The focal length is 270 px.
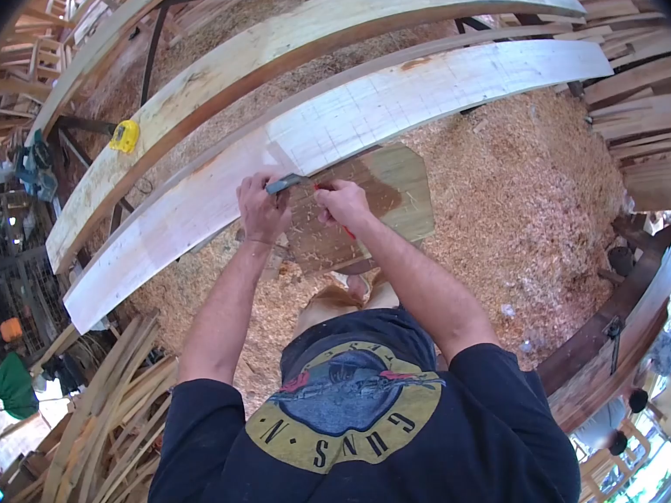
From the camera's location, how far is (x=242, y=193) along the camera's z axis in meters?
0.458

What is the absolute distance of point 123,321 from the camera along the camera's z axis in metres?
1.493

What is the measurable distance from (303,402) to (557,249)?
1.524 meters

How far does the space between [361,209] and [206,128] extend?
3.924 ft

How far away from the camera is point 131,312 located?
4.850ft

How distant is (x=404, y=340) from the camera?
0.543m

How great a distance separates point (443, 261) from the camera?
131.6cm

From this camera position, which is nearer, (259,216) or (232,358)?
(232,358)

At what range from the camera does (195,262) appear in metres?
1.436

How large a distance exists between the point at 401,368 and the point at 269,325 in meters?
1.256

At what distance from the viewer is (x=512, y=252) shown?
1.221 m

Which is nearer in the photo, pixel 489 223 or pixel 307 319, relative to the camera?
pixel 307 319

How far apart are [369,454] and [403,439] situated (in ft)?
0.115

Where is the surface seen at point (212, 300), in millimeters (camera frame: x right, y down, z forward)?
(-186, 72, 369)

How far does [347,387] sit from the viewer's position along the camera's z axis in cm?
28.5

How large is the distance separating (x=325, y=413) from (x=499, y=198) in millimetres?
1390

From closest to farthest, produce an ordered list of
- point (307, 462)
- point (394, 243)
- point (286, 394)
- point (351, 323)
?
1. point (307, 462)
2. point (286, 394)
3. point (394, 243)
4. point (351, 323)

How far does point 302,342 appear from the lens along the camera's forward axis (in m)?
0.582

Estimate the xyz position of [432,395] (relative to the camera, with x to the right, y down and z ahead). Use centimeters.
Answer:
(10.4, 15.3, 24.3)

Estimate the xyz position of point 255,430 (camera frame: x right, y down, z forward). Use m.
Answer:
(-0.079, 0.175, 0.211)

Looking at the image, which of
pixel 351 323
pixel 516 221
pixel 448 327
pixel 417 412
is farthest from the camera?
pixel 516 221

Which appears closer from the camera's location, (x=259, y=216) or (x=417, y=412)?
(x=417, y=412)

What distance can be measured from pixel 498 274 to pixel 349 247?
1.010 m
